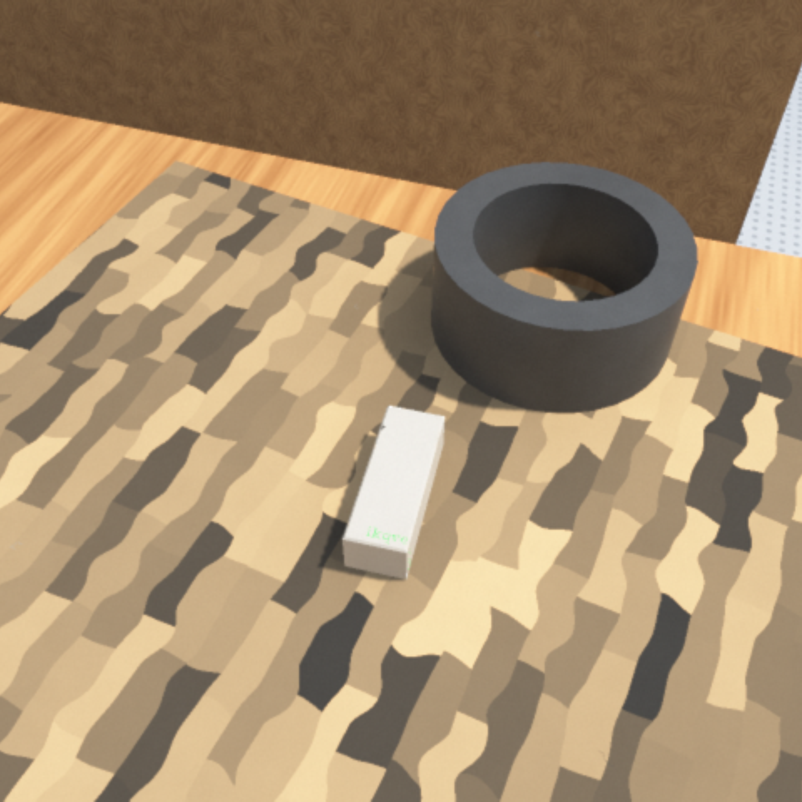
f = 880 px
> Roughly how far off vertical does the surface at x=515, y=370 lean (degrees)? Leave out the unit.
0
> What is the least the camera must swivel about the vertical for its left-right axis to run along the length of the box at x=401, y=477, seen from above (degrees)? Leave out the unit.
76
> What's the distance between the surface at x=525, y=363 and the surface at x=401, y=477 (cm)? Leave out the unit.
7
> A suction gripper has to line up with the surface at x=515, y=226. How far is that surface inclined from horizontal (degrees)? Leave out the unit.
90
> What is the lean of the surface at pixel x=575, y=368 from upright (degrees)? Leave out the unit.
0
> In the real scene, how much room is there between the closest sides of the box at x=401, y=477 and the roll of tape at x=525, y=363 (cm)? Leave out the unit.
3
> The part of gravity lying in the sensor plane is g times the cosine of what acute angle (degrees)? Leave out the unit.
49
